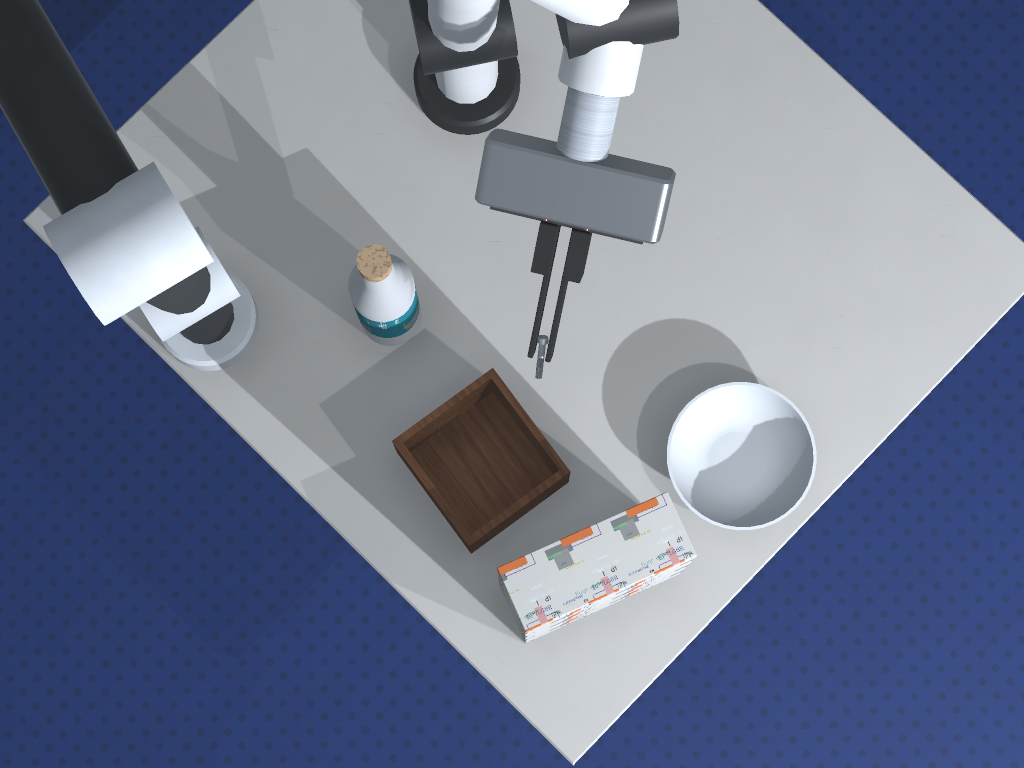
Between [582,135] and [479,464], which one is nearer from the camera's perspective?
[582,135]

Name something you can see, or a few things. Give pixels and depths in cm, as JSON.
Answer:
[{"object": "box", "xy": [596, 567], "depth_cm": 174.6}, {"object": "bottle", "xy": [384, 296], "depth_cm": 181.7}]

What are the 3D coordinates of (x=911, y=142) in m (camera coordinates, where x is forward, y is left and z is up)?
(2.014, -0.395, 0.239)

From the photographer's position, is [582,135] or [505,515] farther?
[505,515]

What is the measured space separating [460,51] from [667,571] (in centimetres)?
49.8

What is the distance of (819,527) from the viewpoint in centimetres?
259.0

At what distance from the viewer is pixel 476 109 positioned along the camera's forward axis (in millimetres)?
1986

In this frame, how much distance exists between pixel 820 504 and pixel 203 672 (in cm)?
95.0

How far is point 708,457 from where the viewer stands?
77.05 inches

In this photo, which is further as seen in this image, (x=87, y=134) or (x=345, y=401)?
(x=345, y=401)

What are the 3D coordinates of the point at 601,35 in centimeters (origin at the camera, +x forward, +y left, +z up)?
(156.2, -6.9, 26.7)

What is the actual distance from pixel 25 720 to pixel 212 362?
0.819m

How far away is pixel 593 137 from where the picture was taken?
1.613 m

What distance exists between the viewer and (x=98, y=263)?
124.9 centimetres

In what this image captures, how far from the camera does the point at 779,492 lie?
1941 millimetres

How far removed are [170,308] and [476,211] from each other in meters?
0.444

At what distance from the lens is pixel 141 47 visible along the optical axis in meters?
2.705

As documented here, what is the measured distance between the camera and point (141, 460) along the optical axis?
2.609m
